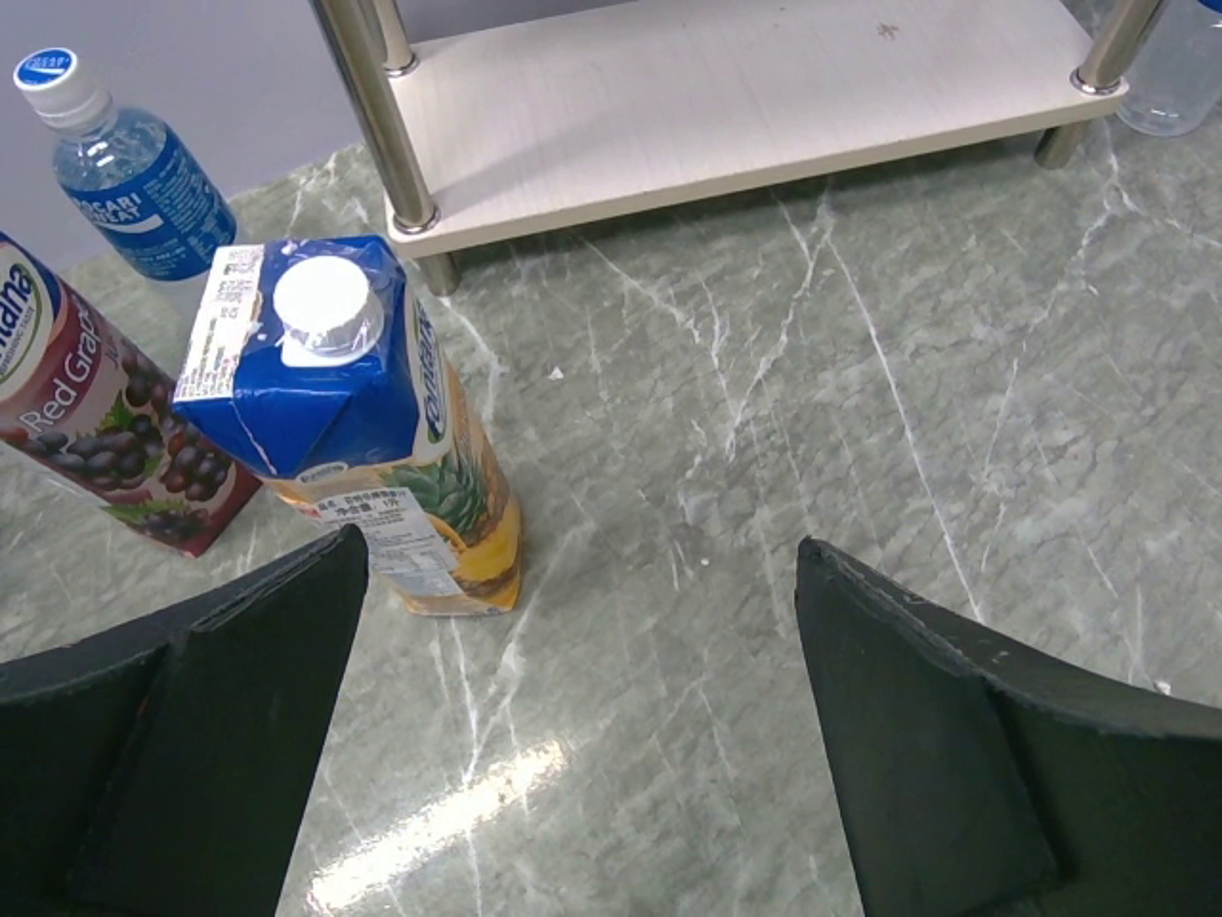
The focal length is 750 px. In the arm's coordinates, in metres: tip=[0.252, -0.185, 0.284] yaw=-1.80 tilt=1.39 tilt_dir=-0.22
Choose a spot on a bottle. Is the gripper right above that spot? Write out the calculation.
Bottle: at (121, 163)
Spot straight below the gripper: (620, 751)
Error right in the picture ~ -0.246 m
Error up in the picture ~ 0.248 m
Picture right, in the arm's axes = (cos(yaw), sin(yaw)) = (cos(-1.80), sin(-1.80)) = (-0.227, -0.974)
Picture up, in the arm's axes = (-sin(yaw), cos(yaw)) = (0.974, -0.227)
Move = error right * picture right + error up * picture up = -0.246 * (-0.227, -0.974) + 0.248 * (0.974, -0.227) = (0.297, 0.183) m
New position = tip + move = (0.252, -0.185) + (0.297, 0.183) = (0.549, -0.002) m
Distance to move = sqrt(0.297**2 + 0.183**2) = 0.349 m
Lined up (within 0.02 m)? 0.349 >= 0.02, so no
